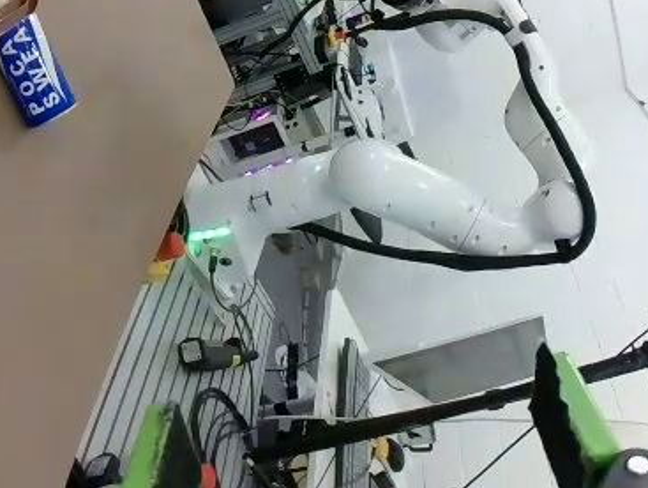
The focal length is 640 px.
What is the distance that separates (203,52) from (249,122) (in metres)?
2.00

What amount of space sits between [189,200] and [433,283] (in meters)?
3.06

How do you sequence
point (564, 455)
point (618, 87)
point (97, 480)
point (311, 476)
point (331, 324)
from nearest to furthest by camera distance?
point (564, 455) → point (97, 480) → point (311, 476) → point (331, 324) → point (618, 87)

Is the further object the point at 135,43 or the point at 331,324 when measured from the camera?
the point at 331,324

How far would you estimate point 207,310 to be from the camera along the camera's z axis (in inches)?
44.08

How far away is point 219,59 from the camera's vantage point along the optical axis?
3.609ft

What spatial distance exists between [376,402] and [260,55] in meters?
1.86

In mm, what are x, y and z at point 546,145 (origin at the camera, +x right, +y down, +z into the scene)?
(358, -156, 979)

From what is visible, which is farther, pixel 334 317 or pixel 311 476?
pixel 334 317

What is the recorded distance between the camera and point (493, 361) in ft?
4.22

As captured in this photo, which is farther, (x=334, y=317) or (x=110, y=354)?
(x=334, y=317)

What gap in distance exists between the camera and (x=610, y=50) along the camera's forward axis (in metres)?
4.37

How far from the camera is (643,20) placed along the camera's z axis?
415.0 cm

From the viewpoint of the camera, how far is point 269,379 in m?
1.28

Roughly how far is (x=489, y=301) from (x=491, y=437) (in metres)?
1.05

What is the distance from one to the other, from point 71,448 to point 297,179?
638 mm

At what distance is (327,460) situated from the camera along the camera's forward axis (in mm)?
1171

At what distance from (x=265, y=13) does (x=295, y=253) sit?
73.76 inches

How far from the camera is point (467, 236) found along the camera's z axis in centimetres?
97.7

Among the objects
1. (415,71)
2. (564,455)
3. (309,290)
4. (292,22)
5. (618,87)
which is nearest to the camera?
(564,455)

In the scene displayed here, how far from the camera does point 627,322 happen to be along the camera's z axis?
306.3 cm

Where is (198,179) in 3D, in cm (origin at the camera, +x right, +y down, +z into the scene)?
(-23.5, -12.0, 118.0)

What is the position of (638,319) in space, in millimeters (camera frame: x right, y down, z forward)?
(1633, 403, 3049)
